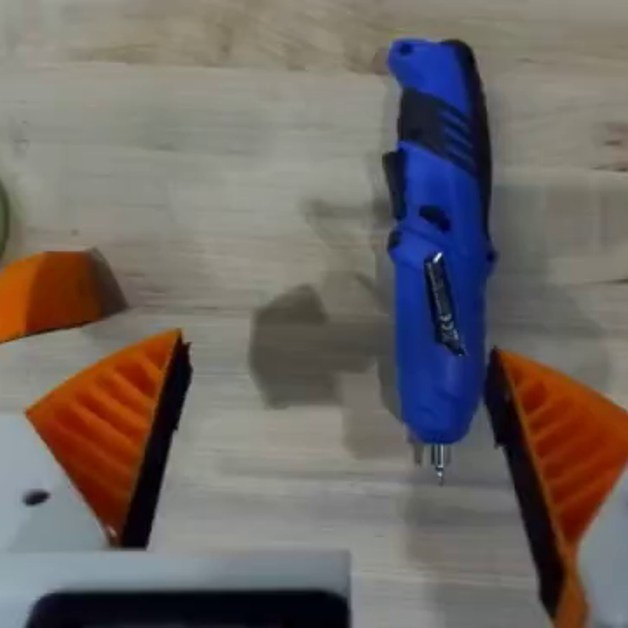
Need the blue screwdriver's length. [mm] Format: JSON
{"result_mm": 202}
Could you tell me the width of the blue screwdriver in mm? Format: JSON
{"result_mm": 52}
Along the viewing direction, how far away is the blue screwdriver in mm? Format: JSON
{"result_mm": 316}
